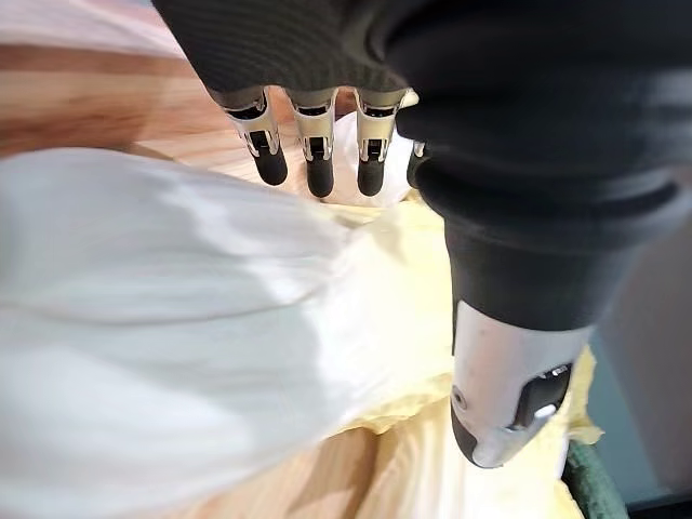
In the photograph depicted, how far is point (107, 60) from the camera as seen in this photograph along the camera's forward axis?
0.152 metres

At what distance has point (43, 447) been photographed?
0.122 m

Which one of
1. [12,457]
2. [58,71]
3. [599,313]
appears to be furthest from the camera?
[58,71]

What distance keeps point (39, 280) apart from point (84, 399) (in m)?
0.052

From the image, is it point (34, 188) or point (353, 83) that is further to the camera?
point (34, 188)

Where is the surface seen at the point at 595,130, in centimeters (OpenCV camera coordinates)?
(3.3, -1.9, 4.5)

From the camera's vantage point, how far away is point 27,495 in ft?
0.398

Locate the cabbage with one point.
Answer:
(162, 323)

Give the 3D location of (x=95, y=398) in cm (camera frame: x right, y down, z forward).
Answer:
(-10.6, 5.2, 13.3)

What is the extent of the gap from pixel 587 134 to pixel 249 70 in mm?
77

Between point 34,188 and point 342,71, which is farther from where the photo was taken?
point 34,188

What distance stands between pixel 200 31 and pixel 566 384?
120 millimetres

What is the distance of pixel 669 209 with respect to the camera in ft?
0.176

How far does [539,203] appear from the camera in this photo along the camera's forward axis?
0.056 meters

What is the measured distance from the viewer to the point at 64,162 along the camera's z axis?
145mm

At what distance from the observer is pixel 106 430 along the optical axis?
13.4cm

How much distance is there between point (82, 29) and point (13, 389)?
0.148 metres

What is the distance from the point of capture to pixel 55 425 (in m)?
0.124
